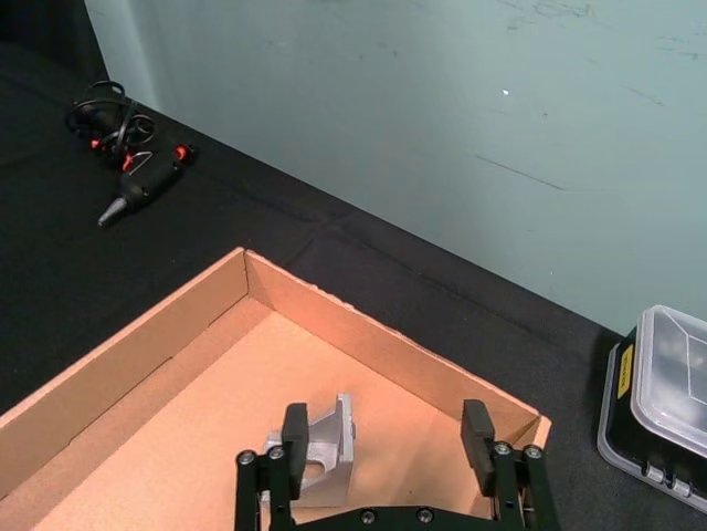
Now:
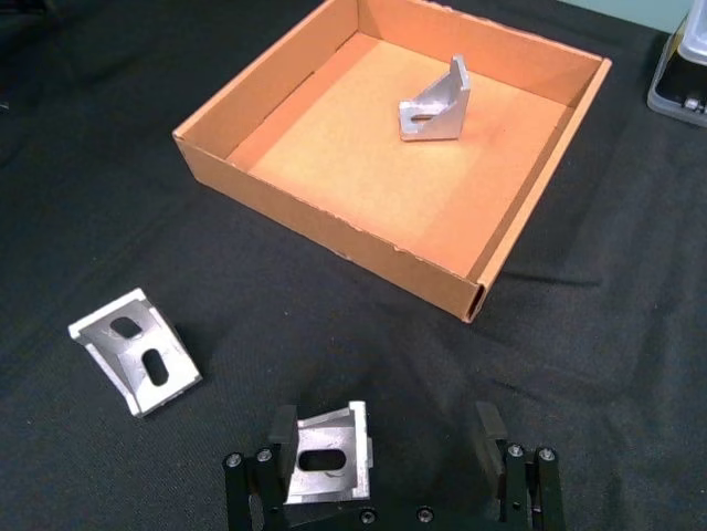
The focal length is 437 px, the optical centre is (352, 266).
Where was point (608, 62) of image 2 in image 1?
[547, 421]
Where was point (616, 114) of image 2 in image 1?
[560, 463]
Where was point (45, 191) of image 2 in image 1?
out of view
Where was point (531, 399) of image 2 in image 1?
out of view
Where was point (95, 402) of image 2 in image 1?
out of view
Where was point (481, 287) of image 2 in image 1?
out of view
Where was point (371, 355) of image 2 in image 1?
out of view
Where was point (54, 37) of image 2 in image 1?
out of view
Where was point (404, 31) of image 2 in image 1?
[300, 311]
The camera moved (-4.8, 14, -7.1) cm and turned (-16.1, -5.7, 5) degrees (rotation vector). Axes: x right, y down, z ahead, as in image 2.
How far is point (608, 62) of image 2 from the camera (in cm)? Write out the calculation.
Match in image 1: (547, 421)
Lens distortion: small
Corrected for the turn = (547, 421) rotated by (16.1, 5.7, -5) degrees = (597, 278)
Shift in y = 278 − 62 = 216 px
Pixels from centre = 278 − 266 = 12 px
Depth = (focal length × move down − pixels from centre × move ahead) / shift = (437 × 14 − 12 × (-7.1)) / 216 = (6118 − (-85.2)) / 216 = 6203.2 / 216 = 28.7 cm
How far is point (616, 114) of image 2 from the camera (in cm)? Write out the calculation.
Match in image 1: (560, 463)
Lens distortion: small
Corrected for the turn = (560, 463) rotated by (16.1, 5.7, -5) degrees = (609, 316)
Shift in y = 316 − 114 = 202 px
Pixels from centre = 316 − 266 = 50 px
Depth = (focal length × move down − pixels from centre × move ahead) / shift = (437 × 14 − 50 × (-7.1)) / 202 = (6118 − (-355)) / 202 = 6473 / 202 = 32.0 cm
